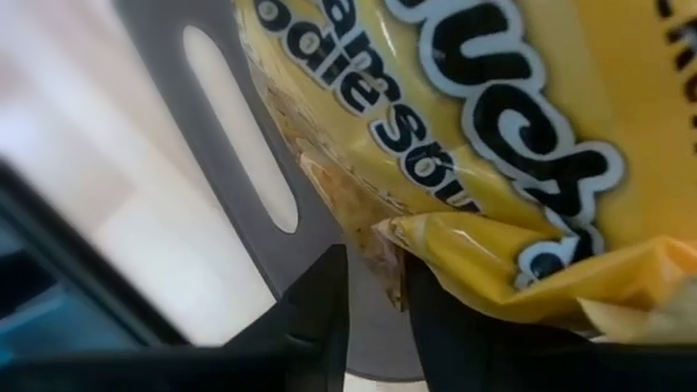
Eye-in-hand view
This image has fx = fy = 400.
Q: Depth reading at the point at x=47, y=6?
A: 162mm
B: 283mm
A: A
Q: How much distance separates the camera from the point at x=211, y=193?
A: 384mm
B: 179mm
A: B
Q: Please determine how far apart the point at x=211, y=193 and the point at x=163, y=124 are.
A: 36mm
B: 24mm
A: A
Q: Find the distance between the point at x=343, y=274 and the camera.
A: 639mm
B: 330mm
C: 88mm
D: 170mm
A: C
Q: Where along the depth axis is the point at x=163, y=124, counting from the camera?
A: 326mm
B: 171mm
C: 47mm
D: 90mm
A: B
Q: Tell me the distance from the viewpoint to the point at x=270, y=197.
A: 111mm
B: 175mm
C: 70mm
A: B
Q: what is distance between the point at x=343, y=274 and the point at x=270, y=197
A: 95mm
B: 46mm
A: A
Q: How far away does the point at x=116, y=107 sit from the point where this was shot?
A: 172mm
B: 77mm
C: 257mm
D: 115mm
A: A
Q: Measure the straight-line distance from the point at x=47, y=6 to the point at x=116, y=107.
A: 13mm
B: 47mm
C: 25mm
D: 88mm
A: B
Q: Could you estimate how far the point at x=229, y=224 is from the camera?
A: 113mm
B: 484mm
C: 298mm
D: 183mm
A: D
